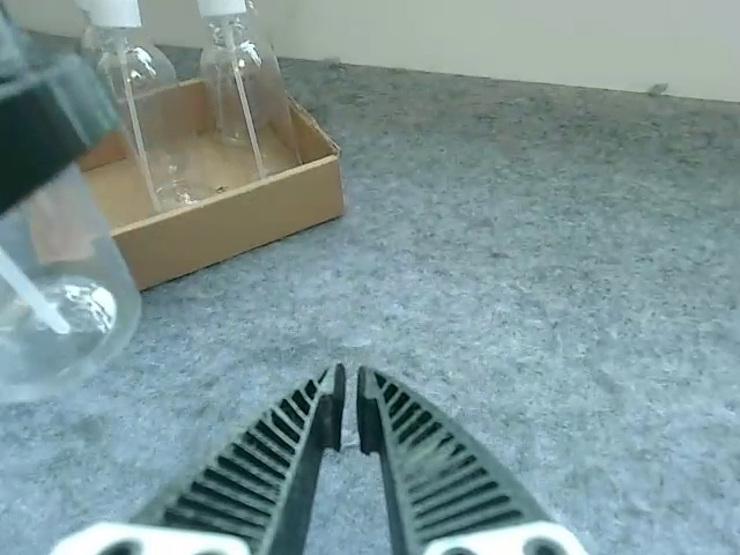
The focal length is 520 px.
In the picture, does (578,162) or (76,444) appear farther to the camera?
(578,162)

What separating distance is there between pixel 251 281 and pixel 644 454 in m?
0.198

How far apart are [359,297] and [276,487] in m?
0.179

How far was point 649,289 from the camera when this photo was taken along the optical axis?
255 mm

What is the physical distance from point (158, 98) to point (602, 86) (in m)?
0.315

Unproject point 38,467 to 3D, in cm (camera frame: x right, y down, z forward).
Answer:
(-13.9, 7.7, 21.0)

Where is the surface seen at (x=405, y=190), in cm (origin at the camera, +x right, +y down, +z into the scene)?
(1.4, -5.5, 32.7)

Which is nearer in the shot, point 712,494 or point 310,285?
point 712,494

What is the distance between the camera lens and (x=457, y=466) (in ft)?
0.301

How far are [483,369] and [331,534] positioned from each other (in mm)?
92

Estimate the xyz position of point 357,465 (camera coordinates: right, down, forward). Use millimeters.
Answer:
(-10, 73, 203)

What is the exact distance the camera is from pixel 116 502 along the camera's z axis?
7.82 inches

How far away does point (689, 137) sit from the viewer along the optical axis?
0.344 metres

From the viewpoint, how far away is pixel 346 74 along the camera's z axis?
45.1 centimetres

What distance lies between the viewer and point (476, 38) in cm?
41.0

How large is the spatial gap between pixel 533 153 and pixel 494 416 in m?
0.200

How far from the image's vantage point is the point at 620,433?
20.4 cm

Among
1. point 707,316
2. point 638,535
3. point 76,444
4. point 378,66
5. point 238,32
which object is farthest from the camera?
point 378,66

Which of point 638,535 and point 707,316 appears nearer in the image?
point 638,535

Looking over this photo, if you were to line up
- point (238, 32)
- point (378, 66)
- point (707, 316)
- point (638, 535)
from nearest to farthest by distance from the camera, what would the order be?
point (638, 535), point (707, 316), point (238, 32), point (378, 66)

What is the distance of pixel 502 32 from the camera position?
1.313 ft

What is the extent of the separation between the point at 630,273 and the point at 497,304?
0.232 feet

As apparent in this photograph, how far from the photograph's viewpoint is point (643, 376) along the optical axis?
22.1 cm
